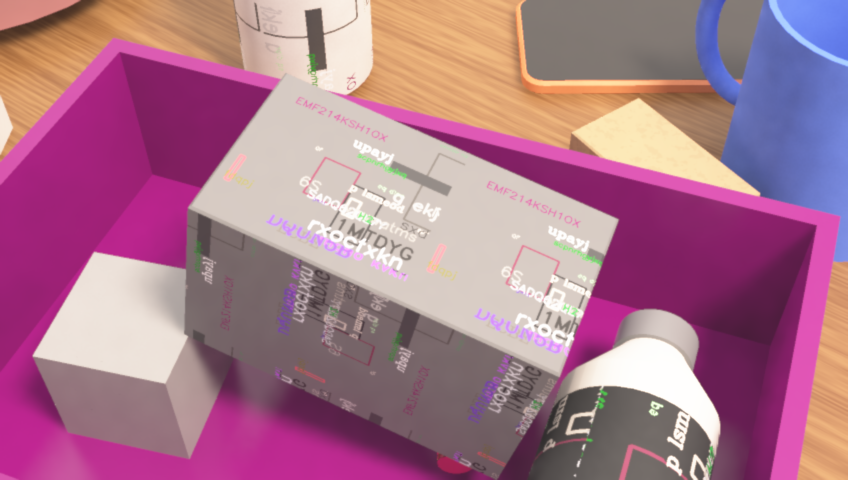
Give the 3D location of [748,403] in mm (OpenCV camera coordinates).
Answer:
(126, 63, 422)

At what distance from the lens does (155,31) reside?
586mm

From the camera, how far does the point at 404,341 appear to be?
0.332m

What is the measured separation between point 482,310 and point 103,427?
0.167 metres

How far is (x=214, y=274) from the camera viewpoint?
1.134 ft

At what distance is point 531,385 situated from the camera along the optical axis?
1.060 ft

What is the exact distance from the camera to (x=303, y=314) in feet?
1.125

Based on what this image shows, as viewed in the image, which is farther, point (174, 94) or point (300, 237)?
point (174, 94)

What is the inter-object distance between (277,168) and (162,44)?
27.1cm

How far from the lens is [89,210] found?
46.5 centimetres

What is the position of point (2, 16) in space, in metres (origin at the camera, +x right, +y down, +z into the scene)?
(-0.222, -0.118, 0.573)

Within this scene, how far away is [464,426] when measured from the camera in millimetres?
356

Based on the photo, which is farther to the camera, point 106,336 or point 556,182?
point 556,182

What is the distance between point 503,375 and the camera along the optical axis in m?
0.325

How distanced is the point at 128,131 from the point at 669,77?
26.4 cm

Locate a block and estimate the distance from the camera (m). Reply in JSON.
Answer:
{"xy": [130, 358], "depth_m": 0.378}

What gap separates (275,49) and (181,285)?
0.159 m

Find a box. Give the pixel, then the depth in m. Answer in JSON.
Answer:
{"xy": [390, 273], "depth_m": 0.323}
